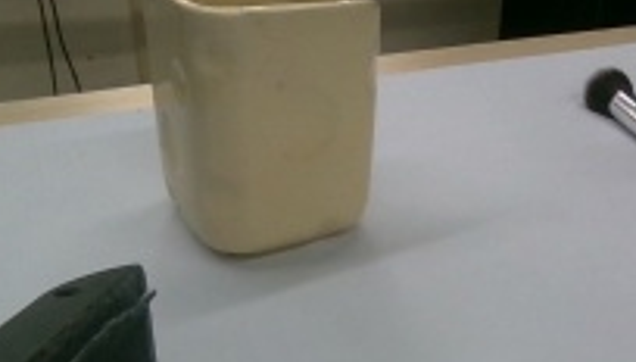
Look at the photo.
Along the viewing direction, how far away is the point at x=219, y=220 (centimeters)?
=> 28.7 cm
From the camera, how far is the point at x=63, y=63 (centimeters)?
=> 146.5 cm
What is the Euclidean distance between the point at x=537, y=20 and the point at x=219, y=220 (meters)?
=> 1.409 m
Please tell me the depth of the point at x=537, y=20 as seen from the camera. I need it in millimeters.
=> 1530 mm
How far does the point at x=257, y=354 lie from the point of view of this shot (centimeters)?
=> 24.8 cm
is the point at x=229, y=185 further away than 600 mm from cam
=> No
